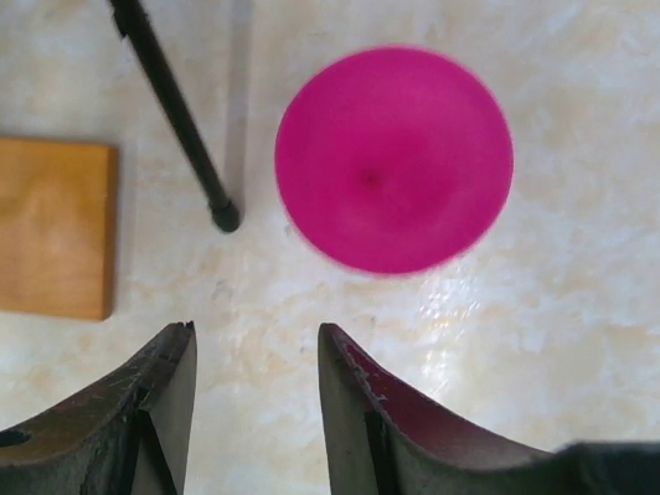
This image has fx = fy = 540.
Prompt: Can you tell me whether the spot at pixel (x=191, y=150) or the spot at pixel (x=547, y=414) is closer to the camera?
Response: spot at pixel (x=191, y=150)

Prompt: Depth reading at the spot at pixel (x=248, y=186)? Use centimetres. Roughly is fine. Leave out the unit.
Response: 36

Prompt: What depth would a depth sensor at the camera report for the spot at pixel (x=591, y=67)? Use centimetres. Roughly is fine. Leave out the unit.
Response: 36

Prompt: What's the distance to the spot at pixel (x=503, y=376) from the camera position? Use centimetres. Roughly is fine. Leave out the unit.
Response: 37

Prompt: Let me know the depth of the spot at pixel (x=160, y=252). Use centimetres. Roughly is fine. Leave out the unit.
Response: 37

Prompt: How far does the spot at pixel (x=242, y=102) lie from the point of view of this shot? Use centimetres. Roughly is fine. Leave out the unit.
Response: 36

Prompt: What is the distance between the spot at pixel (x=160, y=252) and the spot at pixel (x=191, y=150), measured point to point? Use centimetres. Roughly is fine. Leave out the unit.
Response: 10

